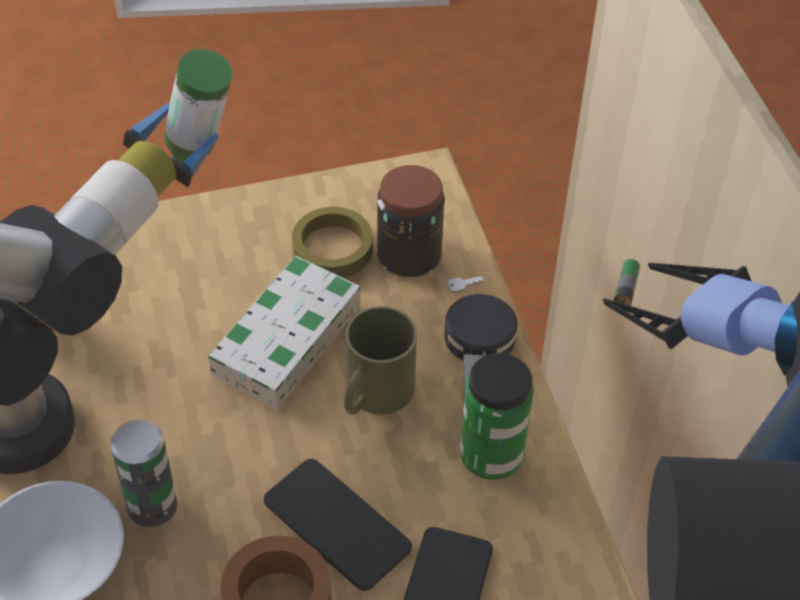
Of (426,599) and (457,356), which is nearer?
(426,599)

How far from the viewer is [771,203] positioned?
4.559 ft

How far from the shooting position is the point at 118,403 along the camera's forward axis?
1587 millimetres

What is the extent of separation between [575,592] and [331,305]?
43.7cm

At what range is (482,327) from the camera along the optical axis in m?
1.62

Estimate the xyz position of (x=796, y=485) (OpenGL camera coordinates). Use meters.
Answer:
(0.230, -0.107, -0.809)

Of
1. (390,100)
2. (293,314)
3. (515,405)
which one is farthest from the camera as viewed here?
(390,100)

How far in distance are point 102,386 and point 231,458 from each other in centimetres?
18.2

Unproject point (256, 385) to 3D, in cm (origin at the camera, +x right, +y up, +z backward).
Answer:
(-16.1, -9.6, -157.1)

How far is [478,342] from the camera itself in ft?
5.27

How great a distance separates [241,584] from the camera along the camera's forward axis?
4.646 feet

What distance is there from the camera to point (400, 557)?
146.0cm

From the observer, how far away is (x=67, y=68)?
118.43 inches

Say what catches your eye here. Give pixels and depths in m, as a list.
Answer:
- key (461, 283): 1.703 m

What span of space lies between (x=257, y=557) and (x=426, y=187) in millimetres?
483

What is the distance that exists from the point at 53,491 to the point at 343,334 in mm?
385

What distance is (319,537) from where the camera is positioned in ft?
4.83

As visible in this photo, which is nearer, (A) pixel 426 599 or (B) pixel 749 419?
(A) pixel 426 599
